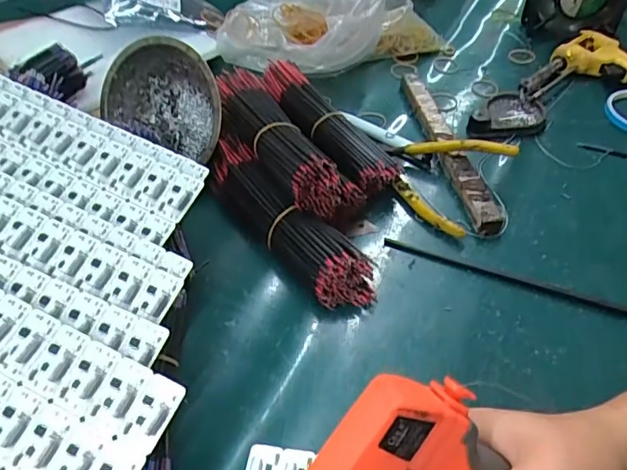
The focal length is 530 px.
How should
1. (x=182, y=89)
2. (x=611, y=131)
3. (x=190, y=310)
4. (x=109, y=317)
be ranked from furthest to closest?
1. (x=611, y=131)
2. (x=182, y=89)
3. (x=190, y=310)
4. (x=109, y=317)

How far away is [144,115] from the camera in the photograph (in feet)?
1.64

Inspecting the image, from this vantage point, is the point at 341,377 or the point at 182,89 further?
the point at 182,89

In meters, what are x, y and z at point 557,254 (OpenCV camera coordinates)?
(0.207, 0.016, 0.435)

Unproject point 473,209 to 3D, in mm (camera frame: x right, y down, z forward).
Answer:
(140, -22, 452)

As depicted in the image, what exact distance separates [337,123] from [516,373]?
261 millimetres

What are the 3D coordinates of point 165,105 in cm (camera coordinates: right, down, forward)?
(-13.5, -12.0, 49.3)

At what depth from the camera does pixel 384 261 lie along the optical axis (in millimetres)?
418

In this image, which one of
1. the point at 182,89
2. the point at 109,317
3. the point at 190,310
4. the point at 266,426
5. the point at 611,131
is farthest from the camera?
the point at 611,131

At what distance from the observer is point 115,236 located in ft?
1.12

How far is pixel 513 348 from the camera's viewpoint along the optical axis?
375mm

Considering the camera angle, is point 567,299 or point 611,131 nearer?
point 567,299

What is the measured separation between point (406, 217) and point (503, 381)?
0.16 m

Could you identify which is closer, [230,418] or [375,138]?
[230,418]

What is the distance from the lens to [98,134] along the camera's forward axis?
1.247 ft

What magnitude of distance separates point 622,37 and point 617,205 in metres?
0.32

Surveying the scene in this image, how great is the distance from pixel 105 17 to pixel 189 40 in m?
0.09

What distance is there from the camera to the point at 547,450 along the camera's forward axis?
235mm

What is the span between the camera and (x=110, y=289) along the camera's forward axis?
31.8 centimetres

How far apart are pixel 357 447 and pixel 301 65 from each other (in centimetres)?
41.8

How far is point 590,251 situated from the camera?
1.431 ft

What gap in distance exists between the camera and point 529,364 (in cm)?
36.8

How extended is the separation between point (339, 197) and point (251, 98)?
13.2 centimetres
